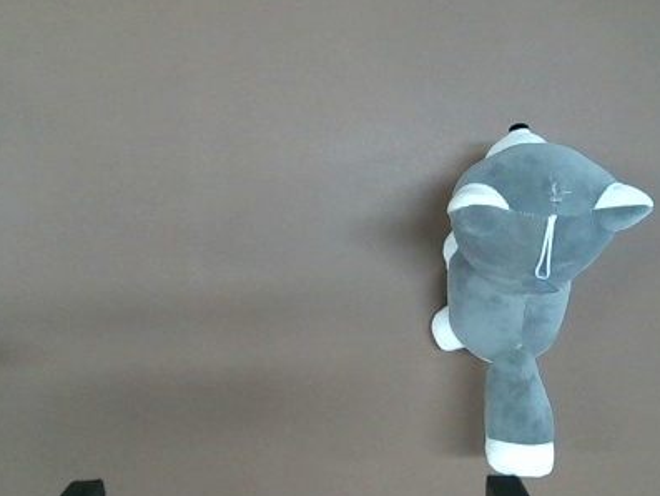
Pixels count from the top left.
Could you estimate how far pixel (336, 148) is from the camera? No need to be exact. Reply in plain English. -> Pixel (336, 148) sits about 59 centimeters away.
the depth at pixel (303, 79)? No need to be exact. Reply in plain English. -> Estimated at 59 centimeters.
camera to pixel (120, 228) distance pls
No need to be exact. Reply in plain English. -> 59 centimeters, roughly.
please estimate depth for pixel (118, 426)
No need to be exact. Reply in plain English. -> Estimated at 60 centimeters.
